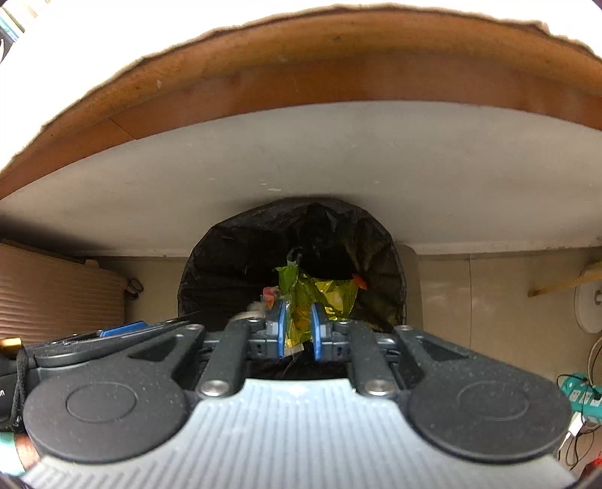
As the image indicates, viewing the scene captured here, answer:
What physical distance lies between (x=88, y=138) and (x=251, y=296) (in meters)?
0.347

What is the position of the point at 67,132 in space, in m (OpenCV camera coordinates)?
(-0.137, -0.064, 0.115)

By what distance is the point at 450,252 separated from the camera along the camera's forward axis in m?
0.591

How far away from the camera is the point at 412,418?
0.146 ft

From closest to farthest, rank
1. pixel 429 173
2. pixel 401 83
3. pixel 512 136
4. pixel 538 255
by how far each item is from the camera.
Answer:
pixel 401 83
pixel 512 136
pixel 429 173
pixel 538 255

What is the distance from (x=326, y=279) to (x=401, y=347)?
36.5 centimetres

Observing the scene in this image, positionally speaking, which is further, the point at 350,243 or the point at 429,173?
the point at 350,243

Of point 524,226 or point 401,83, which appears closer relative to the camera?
point 401,83

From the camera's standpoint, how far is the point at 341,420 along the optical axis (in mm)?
46

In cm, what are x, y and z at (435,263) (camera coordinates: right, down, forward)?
(33.4, 5.7, 62.3)

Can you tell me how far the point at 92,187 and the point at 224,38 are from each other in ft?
1.031

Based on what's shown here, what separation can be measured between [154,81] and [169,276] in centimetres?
78.2

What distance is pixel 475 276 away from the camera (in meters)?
0.594

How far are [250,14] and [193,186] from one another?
9.75 inches

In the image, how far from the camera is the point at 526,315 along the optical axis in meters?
0.545

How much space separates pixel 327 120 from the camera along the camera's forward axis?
0.605 ft

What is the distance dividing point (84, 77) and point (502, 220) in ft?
1.752

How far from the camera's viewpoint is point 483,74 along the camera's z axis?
0.291 ft

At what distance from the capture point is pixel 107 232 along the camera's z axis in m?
0.518

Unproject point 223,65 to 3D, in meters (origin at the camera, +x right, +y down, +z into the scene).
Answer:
(-0.030, -0.070, 0.094)

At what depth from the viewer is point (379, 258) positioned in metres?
0.328

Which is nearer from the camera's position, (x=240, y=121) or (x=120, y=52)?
(x=120, y=52)

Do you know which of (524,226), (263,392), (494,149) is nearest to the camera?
(263,392)
